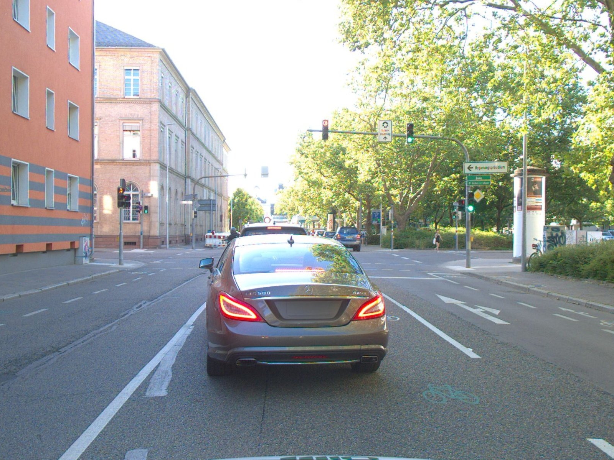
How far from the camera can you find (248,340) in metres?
5.56

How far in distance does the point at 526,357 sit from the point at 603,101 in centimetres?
1005

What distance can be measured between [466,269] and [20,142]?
56.6 feet

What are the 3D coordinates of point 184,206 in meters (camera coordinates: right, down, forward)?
(-11.08, -2.05, 55.78)

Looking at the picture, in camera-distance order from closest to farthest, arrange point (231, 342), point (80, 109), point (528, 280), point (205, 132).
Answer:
1. point (231, 342)
2. point (528, 280)
3. point (80, 109)
4. point (205, 132)

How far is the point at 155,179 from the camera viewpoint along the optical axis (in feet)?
144

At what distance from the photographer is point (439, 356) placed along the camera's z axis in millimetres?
7710

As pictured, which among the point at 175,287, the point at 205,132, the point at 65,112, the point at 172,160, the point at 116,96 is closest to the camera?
the point at 175,287

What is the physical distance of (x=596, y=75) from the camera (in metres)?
16.6

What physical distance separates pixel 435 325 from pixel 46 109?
17.1m

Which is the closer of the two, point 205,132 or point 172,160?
point 172,160

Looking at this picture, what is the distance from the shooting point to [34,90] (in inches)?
814

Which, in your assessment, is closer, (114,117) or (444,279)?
(444,279)

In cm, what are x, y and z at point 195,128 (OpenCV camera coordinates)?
(-1091, -950, 6066)

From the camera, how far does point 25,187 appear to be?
2029 cm

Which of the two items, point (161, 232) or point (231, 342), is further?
point (161, 232)

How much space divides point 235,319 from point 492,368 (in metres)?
3.14

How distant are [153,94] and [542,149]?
2963 centimetres

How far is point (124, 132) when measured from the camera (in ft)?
144

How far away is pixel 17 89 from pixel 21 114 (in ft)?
2.63

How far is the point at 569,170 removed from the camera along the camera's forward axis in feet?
59.3

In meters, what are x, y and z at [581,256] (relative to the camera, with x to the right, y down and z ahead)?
(8.53, 0.79, 19.43)

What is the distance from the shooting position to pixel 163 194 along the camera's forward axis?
4646 cm
